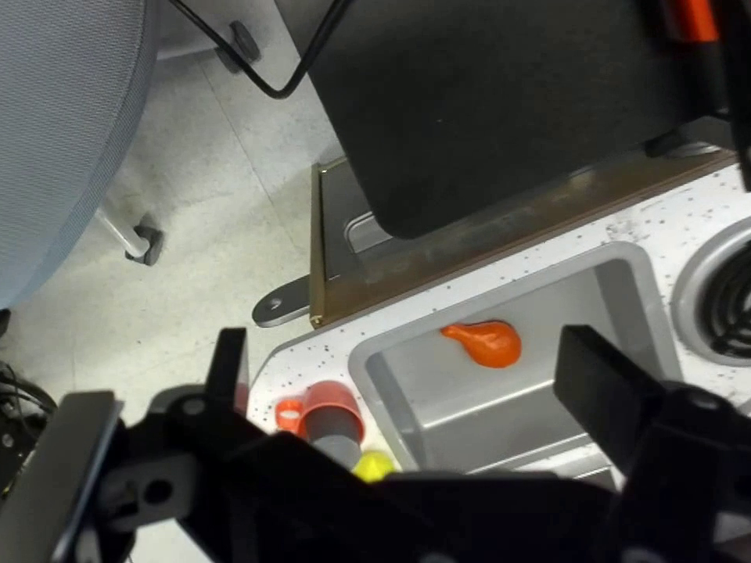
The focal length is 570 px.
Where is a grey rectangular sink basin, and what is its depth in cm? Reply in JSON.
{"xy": [470, 417], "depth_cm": 59.0}
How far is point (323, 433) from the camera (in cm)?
45.1
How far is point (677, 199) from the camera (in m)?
0.44
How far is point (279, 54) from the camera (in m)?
0.93
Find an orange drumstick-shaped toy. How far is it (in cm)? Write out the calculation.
Position in the image: (487, 338)
Endpoints: (479, 323), (483, 365)
Size in the image = √((483 - 479)² + (365 - 323)²) = 42 px
Real size ≈ 4.1 cm
Depth = focal length × real size / size in the image = 570 × 4.1 / 42 = 55.6 cm
